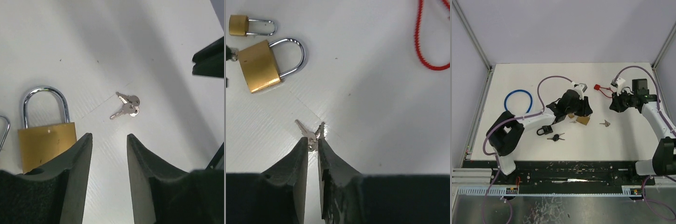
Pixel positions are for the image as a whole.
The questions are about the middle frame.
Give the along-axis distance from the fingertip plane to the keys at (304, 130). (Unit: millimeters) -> Something like 91 millimeters.
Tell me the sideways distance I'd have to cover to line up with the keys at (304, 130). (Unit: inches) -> Roughly 0.5 inches left.
